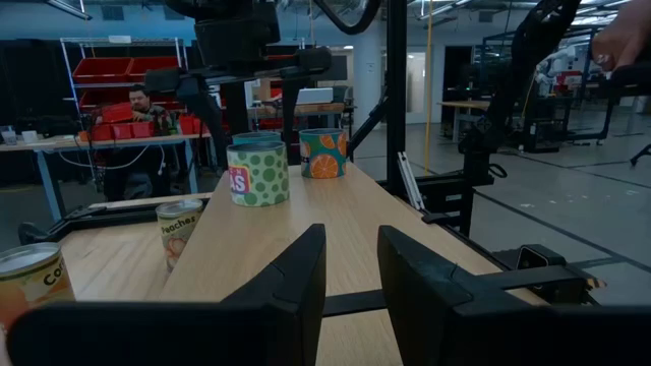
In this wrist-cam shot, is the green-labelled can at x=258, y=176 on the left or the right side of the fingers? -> Left.
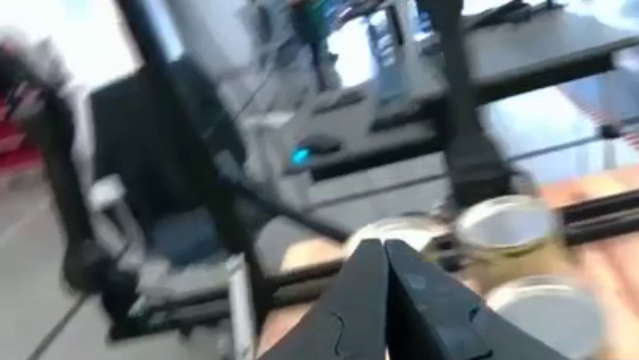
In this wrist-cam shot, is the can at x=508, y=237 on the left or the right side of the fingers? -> Right.
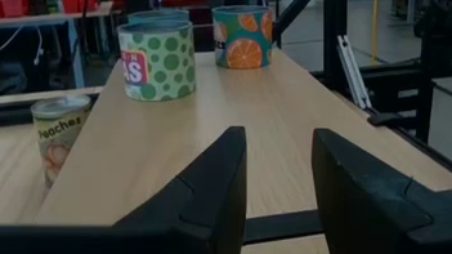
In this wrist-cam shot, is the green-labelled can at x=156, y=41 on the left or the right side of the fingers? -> Left.
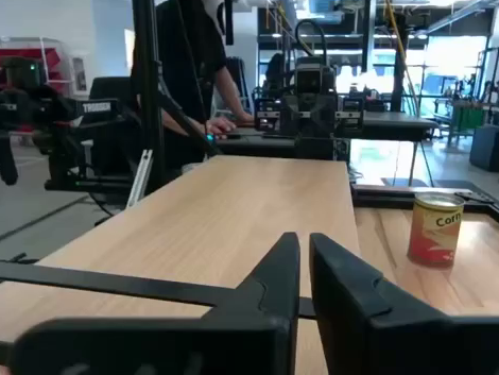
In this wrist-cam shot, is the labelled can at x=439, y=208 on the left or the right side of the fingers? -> Right.
